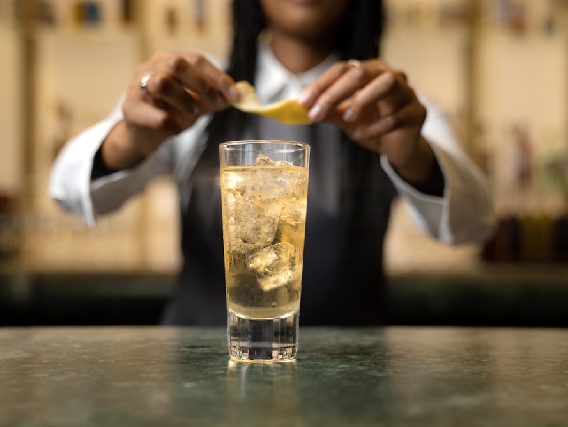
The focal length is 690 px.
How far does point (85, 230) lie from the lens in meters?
3.36

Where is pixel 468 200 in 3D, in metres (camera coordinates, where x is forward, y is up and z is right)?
(1.42, 0.03, 0.38)

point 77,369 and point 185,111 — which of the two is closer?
point 77,369

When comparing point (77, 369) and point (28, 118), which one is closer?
point (77, 369)

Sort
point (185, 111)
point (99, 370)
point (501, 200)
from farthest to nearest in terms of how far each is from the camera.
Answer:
point (501, 200) → point (185, 111) → point (99, 370)

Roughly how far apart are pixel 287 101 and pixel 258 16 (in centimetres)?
72

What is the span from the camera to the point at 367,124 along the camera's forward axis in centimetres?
108

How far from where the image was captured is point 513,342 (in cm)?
84

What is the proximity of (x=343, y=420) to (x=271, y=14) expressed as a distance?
1248 millimetres

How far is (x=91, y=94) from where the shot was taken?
138 inches

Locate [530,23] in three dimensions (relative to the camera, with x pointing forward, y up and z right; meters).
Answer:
(3.43, 0.95, 1.24)

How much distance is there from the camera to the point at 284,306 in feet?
2.34

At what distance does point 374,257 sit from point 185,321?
46 cm

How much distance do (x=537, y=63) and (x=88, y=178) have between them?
2764 millimetres

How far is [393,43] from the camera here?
3.43 meters

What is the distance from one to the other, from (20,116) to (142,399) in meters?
3.23

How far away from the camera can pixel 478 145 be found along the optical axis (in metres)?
3.17

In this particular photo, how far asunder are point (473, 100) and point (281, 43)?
2.01 metres

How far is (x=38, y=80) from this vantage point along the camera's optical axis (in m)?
3.50

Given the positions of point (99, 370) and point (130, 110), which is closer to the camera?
point (99, 370)

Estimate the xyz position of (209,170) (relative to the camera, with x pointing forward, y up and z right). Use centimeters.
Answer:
(156, 10, -17)

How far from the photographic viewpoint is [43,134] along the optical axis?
138 inches

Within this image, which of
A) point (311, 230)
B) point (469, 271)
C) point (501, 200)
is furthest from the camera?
point (501, 200)
